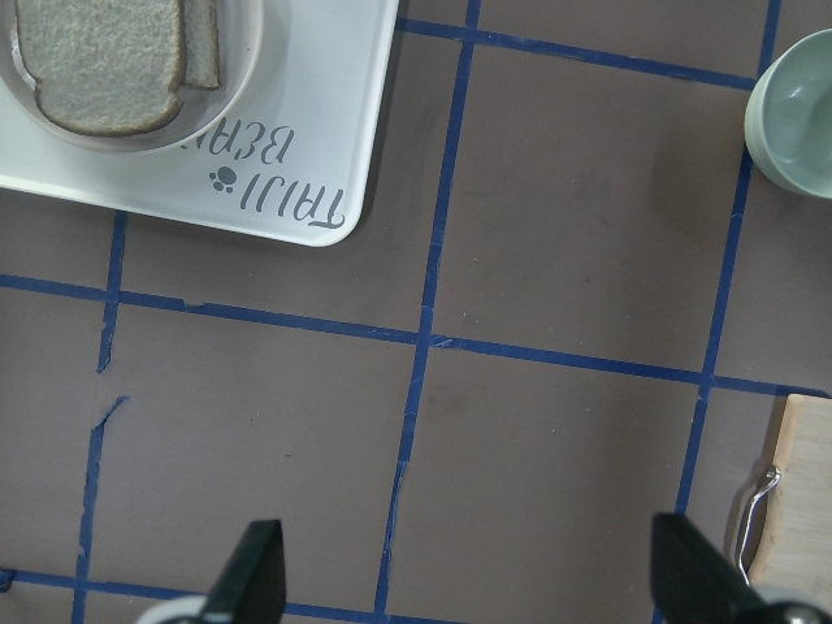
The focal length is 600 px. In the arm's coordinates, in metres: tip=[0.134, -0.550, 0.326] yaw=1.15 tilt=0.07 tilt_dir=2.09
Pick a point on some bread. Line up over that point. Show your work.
Bread: at (105, 65)
Where the gripper would land: (418, 370)
Gap right in the image ≈ -0.219 m
Gap up in the image ≈ 0.226 m
Image right, in the arm's axes = (cos(yaw), sin(yaw)) = (cos(1.15), sin(1.15)) = (0.408, 0.913)
Image up, in the arm's axes = (-sin(yaw), cos(yaw)) = (-0.913, 0.408)
Move = gap right × image right + gap up × image up = -0.219 × (0.408, 0.913) + 0.226 × (-0.913, 0.408) = (-0.296, -0.108) m
New position = tip + move = (0.134, -0.550) + (-0.296, -0.108) = (-0.162, -0.658) m
Length of the move = √((-0.296)² + (-0.108)²) = 0.315 m
Lined up already (within 0.02 m)? 0.315 ≥ 0.02, so no
